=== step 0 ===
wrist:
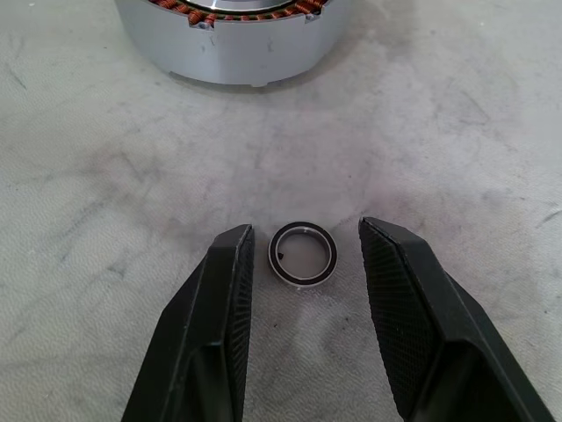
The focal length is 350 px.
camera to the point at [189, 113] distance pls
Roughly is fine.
Around 13 cm.
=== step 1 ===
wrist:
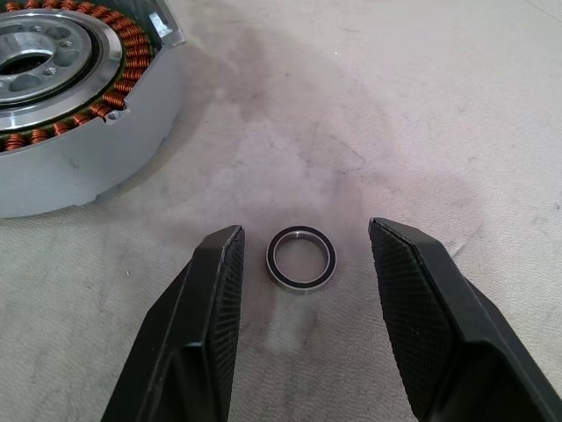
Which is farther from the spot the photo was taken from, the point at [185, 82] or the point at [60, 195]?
I'd go with the point at [185, 82].
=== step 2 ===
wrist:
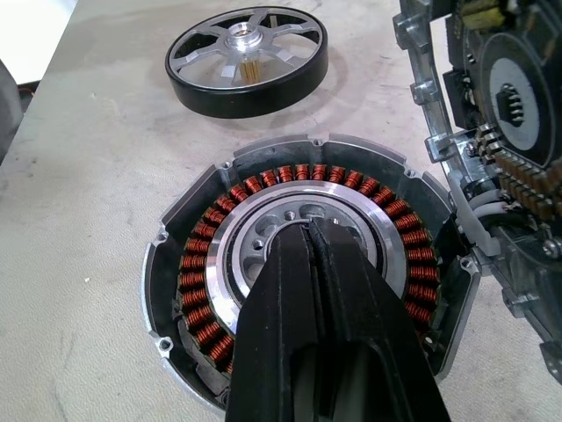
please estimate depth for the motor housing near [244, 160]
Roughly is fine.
I'd say 13 cm.
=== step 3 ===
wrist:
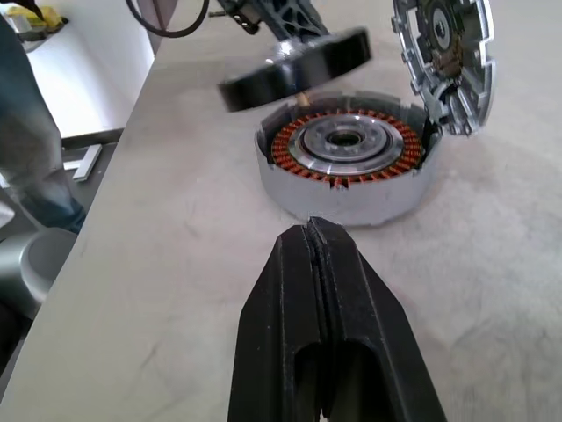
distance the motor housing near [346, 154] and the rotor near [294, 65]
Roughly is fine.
Roughly 5 cm.
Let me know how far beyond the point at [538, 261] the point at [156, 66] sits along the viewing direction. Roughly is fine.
by 25 cm
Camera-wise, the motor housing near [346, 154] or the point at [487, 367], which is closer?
Going with the point at [487, 367].
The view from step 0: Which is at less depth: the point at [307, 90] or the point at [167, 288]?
The point at [167, 288].
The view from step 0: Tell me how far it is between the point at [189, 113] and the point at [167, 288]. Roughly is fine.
They're about 6 cm apart.
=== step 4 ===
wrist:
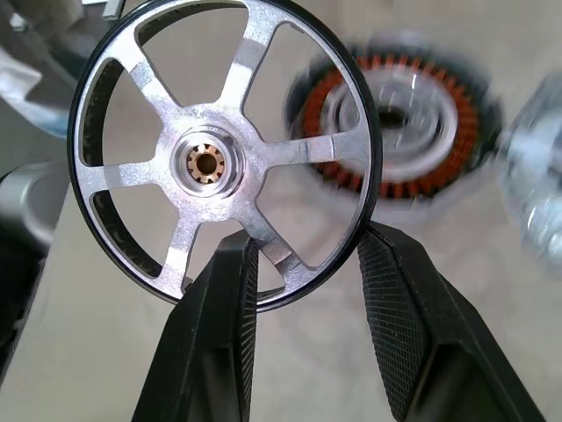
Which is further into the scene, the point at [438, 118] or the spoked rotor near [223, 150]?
The more distant is the point at [438, 118].
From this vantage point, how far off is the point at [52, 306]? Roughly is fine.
Around 18 cm.
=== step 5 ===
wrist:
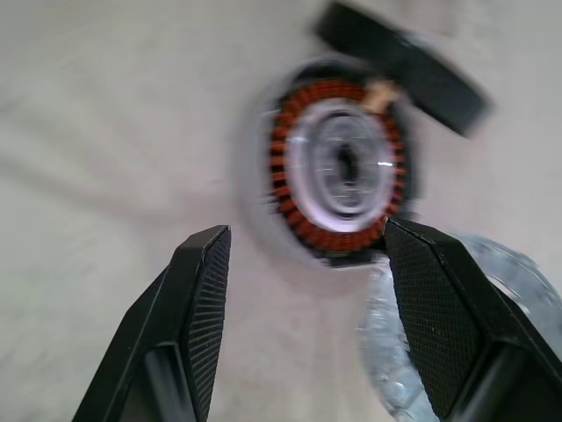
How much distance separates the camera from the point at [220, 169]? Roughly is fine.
14 cm.
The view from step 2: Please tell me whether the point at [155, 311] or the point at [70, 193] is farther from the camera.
The point at [70, 193], by depth.
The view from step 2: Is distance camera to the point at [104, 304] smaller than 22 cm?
Yes.
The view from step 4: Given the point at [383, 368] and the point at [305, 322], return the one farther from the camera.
The more distant is the point at [305, 322].
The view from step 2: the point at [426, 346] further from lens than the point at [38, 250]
No.
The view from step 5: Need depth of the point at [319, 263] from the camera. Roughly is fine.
Estimated at 16 cm.
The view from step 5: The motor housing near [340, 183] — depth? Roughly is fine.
Roughly 16 cm.
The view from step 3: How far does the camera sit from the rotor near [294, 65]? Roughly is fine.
The depth is 15 cm.
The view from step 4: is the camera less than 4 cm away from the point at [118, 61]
No.
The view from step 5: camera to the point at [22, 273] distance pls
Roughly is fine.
I'd say 11 cm.
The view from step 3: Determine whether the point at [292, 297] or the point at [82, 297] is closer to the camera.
I'd say the point at [292, 297].
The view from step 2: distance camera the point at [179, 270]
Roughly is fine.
About 11 cm.
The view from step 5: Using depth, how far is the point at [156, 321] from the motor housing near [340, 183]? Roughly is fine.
It's about 11 cm.
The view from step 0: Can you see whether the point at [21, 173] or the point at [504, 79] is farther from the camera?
The point at [504, 79] lies farther out.
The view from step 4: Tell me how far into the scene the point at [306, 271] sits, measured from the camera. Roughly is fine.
Close to 9 cm.
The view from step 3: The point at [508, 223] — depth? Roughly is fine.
It's roughly 15 cm from the lens.
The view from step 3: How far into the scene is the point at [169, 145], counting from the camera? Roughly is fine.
I'd estimate 25 cm.
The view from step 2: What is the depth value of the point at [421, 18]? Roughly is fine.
The depth is 8 cm.
